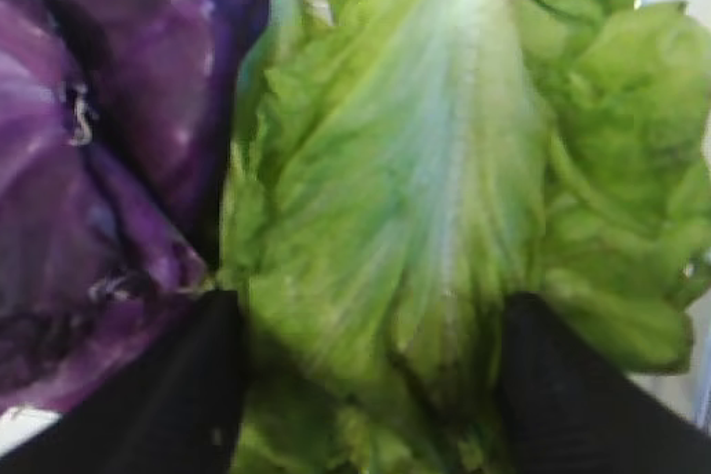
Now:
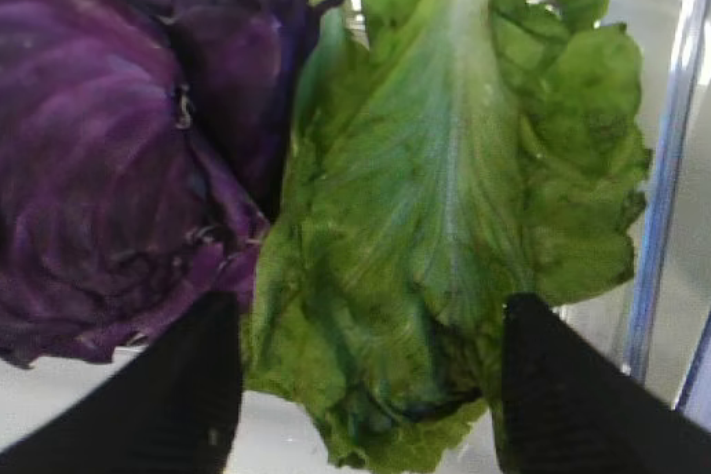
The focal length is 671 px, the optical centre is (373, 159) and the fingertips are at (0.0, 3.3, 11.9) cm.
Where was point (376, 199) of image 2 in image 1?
[348, 244]
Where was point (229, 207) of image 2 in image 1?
[150, 248]
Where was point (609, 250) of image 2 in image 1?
[656, 325]
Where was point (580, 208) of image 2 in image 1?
[617, 256]
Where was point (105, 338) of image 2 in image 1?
out of view
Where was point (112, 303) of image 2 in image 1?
out of view
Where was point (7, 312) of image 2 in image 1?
out of view
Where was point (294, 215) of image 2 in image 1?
[238, 268]
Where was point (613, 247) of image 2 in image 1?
[662, 323]
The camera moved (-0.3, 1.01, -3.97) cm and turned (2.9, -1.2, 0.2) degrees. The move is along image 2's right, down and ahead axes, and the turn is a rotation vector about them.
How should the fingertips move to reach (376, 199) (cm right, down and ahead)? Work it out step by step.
Same point in image 1: (348, 244)
Lens distortion: small
With the camera's turn undone = (348, 244) rotated by (-2.9, 1.2, -0.2) degrees = (362, 279)
Shift in y = 279 - 199 = 80 px
Pixels from centre = 279 - 159 = 120 px
Depth = (focal length * move down - pixels from centre * move ahead) / shift = (671 * 1.01 - 120 * (-3.97)) / 80 = (677.71 - (-476.4)) / 80 = 1154.11 / 80 = 14.4 cm
Right of the camera = (x - centre x) * depth / focal length = (376 - 373) * 14.4 / 671 = 0.1 cm
Down from the camera = (y - centre y) * depth / focal length = (199 - 159) * 14.4 / 671 = 0.9 cm
Offset = (right, down, depth) - fingertips = (0.1, 0.9, 14.4) - (0.0, 3.3, 11.9) = (0.1, -2.4, 2.5) cm
Would closing now pinch that exact spot? no
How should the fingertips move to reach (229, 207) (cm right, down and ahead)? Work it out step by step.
Same point in image 1: (150, 248)
Lens distortion: small
With the camera's turn undone = (150, 248) rotated by (-2.9, 1.2, -0.2) degrees = (164, 283)
Shift in y = 283 - 207 = 76 px
Pixels from centre = 283 - 159 = 124 px
Depth = (focal length * move down - pixels from centre * move ahead) / shift = (671 * 1.01 - 124 * (-3.97)) / 76 = (677.71 - (-492.28)) / 76 = 1169.99 / 76 = 15.4 cm
Right of the camera = (x - centre x) * depth / focal length = (229 - 373) * 15.4 / 671 = -3.3 cm
Down from the camera = (y - centre y) * depth / focal length = (207 - 159) * 15.4 / 671 = 1.1 cm
Offset = (right, down, depth) - fingertips = (-3.3, 1.1, 15.4) - (0.0, 3.3, 11.9) = (-3.3, -2.2, 3.5) cm
Would closing now pinch that exact spot? no
